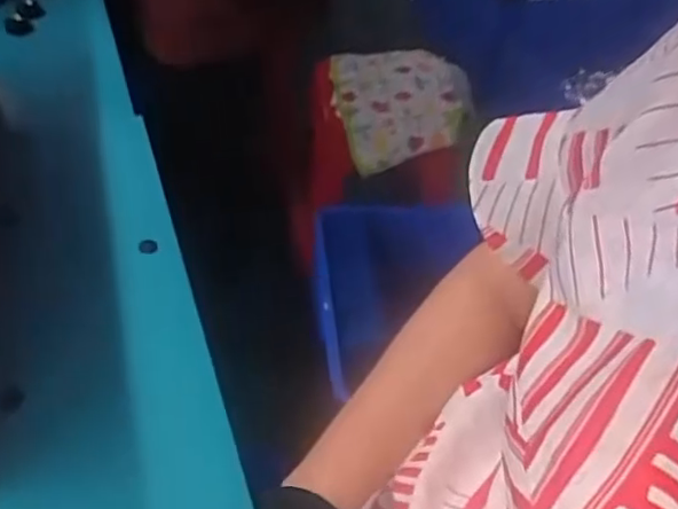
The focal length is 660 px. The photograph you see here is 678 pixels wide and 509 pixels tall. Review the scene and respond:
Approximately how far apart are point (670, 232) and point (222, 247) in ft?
6.616

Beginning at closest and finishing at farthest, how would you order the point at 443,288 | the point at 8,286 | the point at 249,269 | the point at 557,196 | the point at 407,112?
the point at 557,196, the point at 443,288, the point at 8,286, the point at 407,112, the point at 249,269

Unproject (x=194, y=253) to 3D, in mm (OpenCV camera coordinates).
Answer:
(-488, -1, 2169)

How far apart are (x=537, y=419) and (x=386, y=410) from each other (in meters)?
0.145

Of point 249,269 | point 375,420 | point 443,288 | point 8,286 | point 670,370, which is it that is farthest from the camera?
point 249,269

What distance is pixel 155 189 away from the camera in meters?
0.800

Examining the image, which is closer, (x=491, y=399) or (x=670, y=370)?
(x=670, y=370)

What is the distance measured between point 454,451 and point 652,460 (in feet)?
0.500

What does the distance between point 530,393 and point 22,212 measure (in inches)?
26.49

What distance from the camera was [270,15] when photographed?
4.283 ft

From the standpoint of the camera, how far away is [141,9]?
1.124 m

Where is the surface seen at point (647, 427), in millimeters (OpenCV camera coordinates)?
(99, 57, 232)

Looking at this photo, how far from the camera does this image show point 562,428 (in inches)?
10.05

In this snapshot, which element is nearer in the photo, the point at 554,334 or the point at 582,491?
the point at 582,491

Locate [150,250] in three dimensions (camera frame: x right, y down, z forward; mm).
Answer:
(-220, -5, 747)

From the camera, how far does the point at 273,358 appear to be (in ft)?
8.088

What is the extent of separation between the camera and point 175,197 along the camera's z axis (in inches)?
77.74

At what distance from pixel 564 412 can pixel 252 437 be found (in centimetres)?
236.3

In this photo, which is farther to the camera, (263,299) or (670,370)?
(263,299)

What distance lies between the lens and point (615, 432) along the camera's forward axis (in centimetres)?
23.7

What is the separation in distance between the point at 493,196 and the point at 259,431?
7.478 feet

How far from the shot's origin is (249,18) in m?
1.253

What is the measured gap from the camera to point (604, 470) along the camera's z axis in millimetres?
238
